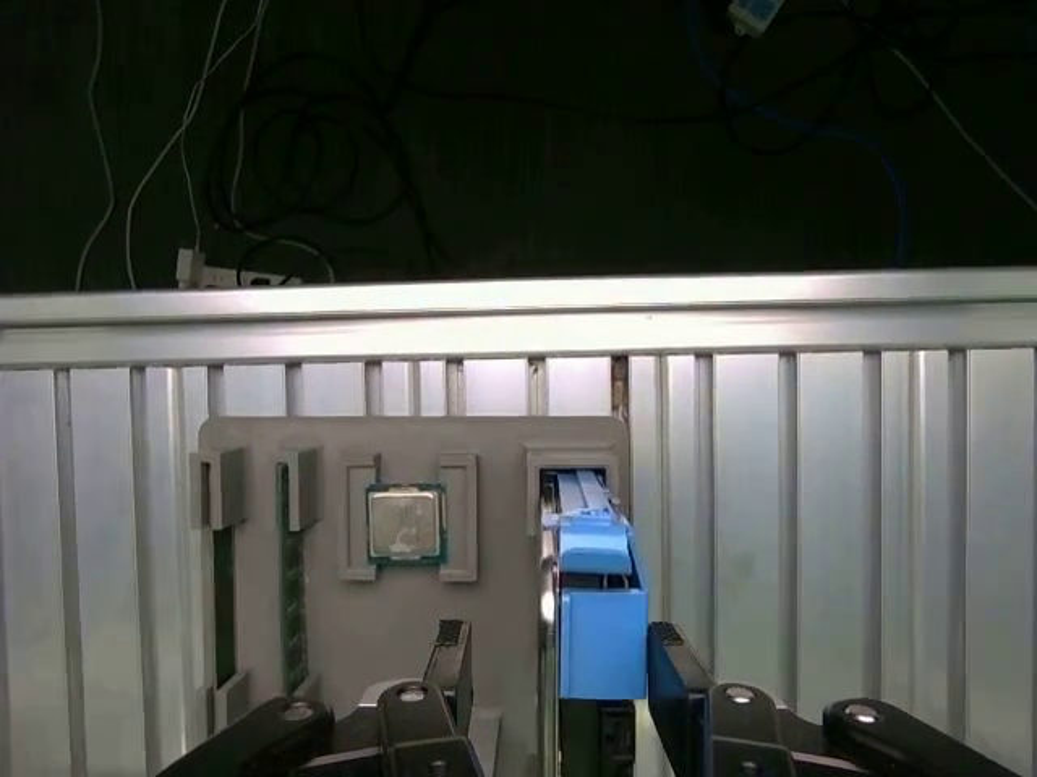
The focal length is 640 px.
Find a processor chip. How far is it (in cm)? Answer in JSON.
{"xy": [405, 513], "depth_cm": 29.5}
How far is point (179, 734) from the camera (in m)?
0.32
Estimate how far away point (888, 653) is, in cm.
30.8
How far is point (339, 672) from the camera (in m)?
0.31
